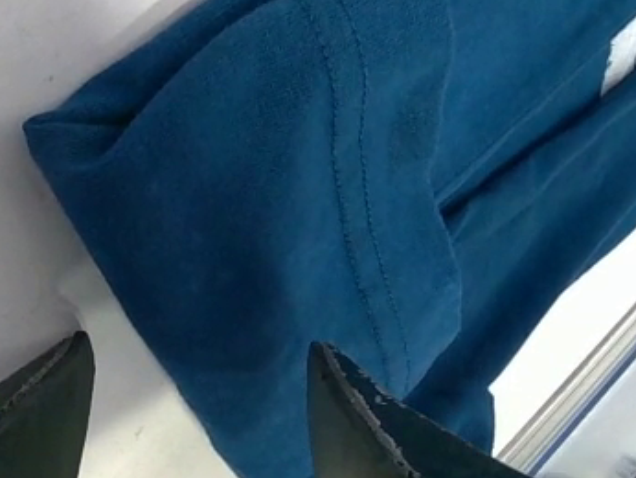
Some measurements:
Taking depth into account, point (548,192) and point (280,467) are 0.14 m apart.
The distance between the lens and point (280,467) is 0.19 m.
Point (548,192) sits 0.27 m from the camera.
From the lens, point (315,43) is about 0.13 m away.
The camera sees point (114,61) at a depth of 0.12 m.
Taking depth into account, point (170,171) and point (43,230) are 0.03 m apart.
